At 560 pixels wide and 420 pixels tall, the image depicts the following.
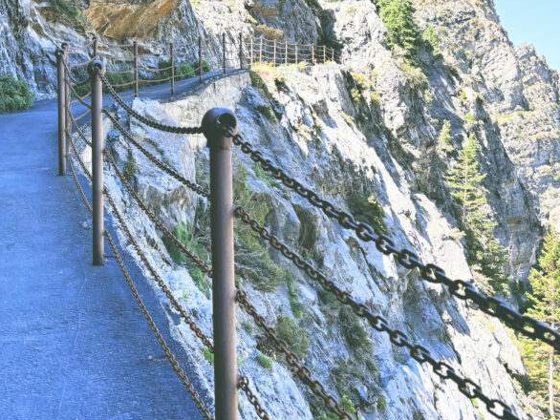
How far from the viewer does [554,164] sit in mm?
74656

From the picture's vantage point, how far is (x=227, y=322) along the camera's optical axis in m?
1.94

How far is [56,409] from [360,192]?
17.5 m

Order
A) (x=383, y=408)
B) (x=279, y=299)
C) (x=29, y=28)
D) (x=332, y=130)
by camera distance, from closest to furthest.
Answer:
1. (x=279, y=299)
2. (x=383, y=408)
3. (x=29, y=28)
4. (x=332, y=130)

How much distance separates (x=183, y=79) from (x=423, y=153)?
69.5 feet

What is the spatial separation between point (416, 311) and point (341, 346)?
921cm

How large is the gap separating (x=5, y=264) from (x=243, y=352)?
7.27 ft

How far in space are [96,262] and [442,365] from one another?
11.4 feet

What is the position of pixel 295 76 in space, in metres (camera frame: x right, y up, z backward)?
(0.55, 4.94, -19.42)

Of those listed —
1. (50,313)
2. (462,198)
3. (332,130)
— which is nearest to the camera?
(50,313)

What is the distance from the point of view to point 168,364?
10.2ft

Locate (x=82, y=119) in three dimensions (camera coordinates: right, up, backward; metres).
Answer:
(-3.63, 1.66, -9.27)

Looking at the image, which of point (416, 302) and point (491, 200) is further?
point (491, 200)

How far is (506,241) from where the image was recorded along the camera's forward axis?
48.0 meters

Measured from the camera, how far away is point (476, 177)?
4286 cm

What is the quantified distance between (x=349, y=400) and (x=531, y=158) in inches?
2879

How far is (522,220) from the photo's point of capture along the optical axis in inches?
2035

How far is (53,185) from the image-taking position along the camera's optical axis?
6179 millimetres

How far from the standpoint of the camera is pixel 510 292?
43083 millimetres

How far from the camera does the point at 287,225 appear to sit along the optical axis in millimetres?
12420

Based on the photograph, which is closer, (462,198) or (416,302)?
(416,302)

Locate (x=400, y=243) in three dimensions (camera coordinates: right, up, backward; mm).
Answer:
(4464, -1223, -20831)

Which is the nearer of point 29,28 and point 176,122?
point 176,122
